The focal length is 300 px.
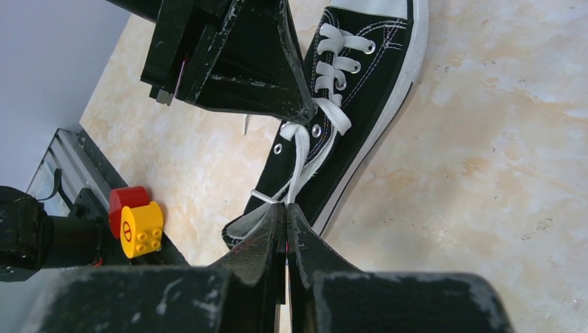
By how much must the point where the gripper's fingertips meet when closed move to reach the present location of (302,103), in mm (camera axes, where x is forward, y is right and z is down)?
(30, 9, -59)

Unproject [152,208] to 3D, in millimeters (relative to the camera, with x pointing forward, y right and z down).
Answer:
(341, -162, 46)

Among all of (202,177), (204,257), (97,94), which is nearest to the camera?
(204,257)

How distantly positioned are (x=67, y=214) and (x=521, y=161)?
0.57 metres

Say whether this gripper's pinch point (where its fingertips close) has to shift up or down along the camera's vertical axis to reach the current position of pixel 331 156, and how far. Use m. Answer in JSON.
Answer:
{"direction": "up", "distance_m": 0.029}

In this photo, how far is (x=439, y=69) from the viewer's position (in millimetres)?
218

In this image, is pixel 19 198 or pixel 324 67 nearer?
pixel 324 67

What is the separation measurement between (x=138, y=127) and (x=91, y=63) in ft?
0.86

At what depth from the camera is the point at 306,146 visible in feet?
0.69

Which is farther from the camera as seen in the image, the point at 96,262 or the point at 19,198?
the point at 96,262

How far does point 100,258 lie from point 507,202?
0.43 metres

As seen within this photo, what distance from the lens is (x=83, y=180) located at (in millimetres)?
478

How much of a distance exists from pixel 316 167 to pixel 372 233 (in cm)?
6.4

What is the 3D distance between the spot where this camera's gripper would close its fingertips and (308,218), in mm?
70

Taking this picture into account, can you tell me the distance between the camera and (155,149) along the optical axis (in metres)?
0.39

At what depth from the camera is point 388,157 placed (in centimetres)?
22.4

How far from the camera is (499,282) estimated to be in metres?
0.17

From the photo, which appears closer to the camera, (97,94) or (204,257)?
(204,257)

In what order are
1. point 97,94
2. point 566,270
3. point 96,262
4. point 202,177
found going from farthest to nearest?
point 97,94, point 96,262, point 202,177, point 566,270

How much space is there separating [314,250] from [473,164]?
156 mm

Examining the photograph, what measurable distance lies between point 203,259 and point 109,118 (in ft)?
1.05

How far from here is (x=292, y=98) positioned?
0.576ft

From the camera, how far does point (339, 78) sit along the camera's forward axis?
21.3cm

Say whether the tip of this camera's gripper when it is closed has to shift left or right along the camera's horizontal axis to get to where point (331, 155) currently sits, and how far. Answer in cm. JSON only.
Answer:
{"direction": "right", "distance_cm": 2.9}

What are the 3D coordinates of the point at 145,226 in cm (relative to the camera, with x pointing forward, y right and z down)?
(32.9, -16.4, 6.4)

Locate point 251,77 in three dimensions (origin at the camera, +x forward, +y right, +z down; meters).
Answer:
(0.159, -0.023, -0.048)

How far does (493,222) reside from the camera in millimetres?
181
